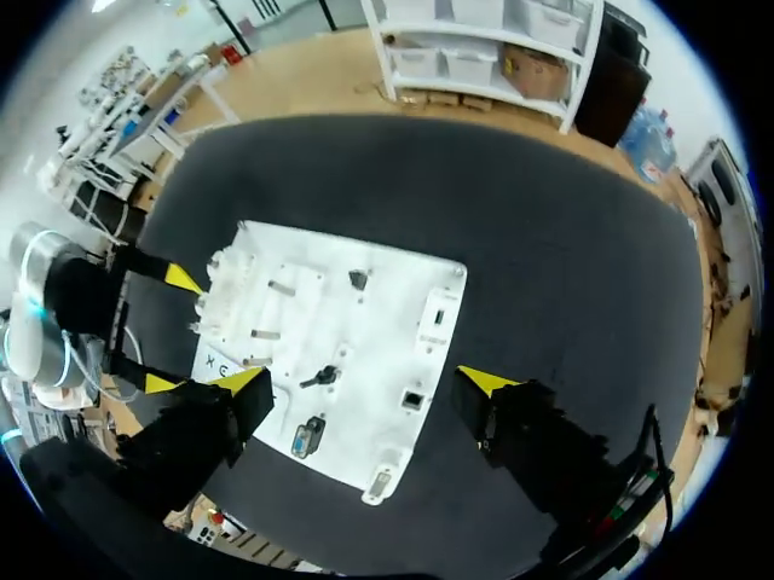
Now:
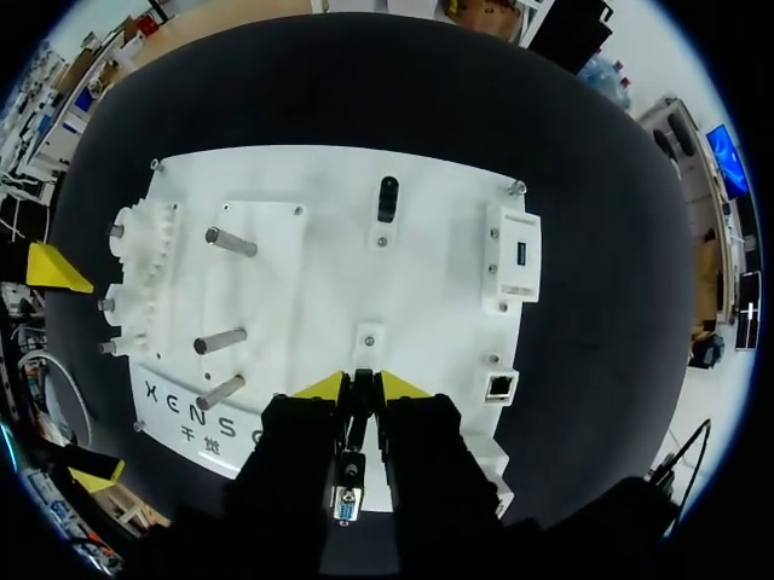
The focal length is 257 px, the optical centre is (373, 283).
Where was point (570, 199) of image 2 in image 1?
[515, 278]
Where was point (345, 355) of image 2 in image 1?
[329, 359]
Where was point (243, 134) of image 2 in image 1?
[298, 218]
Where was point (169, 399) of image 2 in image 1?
[222, 367]
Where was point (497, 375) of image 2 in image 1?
[411, 391]
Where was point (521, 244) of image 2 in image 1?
[441, 311]
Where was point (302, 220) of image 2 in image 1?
[321, 282]
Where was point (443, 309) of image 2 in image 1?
[389, 345]
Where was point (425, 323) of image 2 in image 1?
[377, 351]
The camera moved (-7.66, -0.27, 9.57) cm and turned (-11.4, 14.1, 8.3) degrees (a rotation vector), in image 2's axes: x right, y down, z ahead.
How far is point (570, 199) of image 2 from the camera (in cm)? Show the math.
In image 1: (515, 278)
Lens distortion: too large to triangulate
Depth ≈ 14.8 cm
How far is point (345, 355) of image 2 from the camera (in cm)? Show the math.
In image 1: (329, 359)
Lens distortion: small
With the camera's turn undone = (329, 359) rotated by (11.4, -14.1, -8.3) degrees = (271, 319)
Parallax in x = 271 − 345 = -74 px
Pixels from centre = 271 − 373 = -102 px
Depth = (focal length × move right − pixels from centre × move ahead) ÷ parallax = (257 × (-7.66) − (-102) × 9.57) ÷ (-74) = (-1968.62 − (-976.14)) ÷ (-74) = -992.48 ÷ (-74) = 13.4 cm
